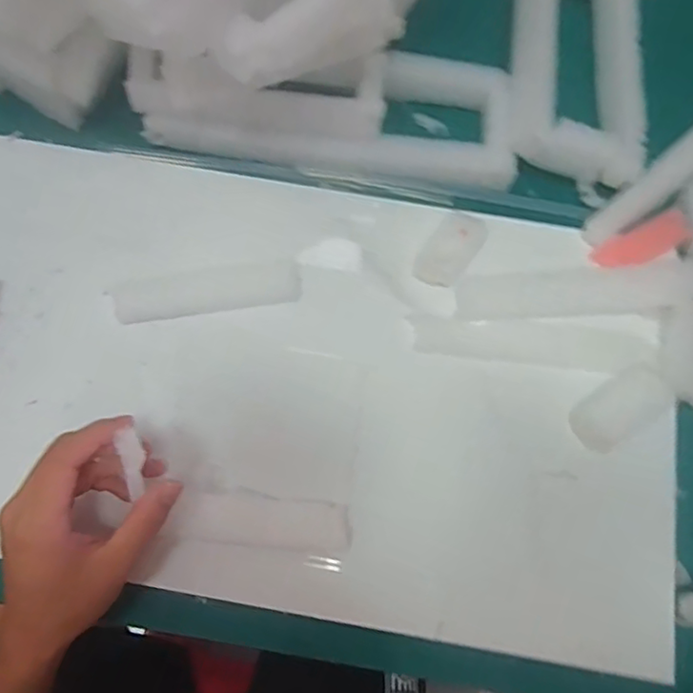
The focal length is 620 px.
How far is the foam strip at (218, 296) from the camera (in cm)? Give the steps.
Endpoints: (113, 303), (301, 278)
Physical size ≈ 13.2 cm
Size in pixels = √((301 - 113)² + (303 - 278)²) = 190 px
Distance from the camera = focal length · physical size / size in pixels = 620 · 13.2 / 190 = 43.1 cm
